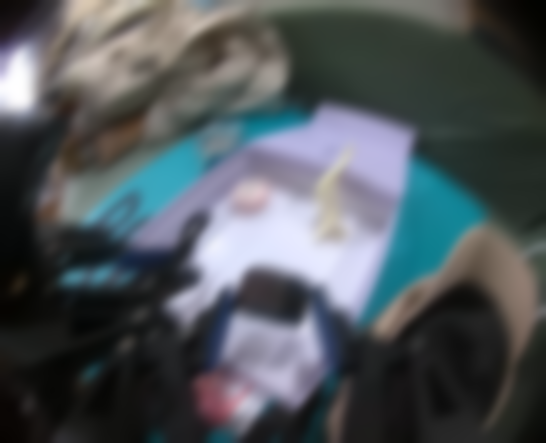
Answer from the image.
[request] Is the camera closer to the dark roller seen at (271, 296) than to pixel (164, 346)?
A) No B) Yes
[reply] A
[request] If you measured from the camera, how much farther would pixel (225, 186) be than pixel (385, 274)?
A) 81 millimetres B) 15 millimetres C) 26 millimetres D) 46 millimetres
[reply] A
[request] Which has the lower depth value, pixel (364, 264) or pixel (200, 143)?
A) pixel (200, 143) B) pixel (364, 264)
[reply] B
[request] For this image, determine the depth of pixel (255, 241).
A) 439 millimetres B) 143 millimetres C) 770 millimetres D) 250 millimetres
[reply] D
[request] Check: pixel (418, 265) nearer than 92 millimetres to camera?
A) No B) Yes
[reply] A
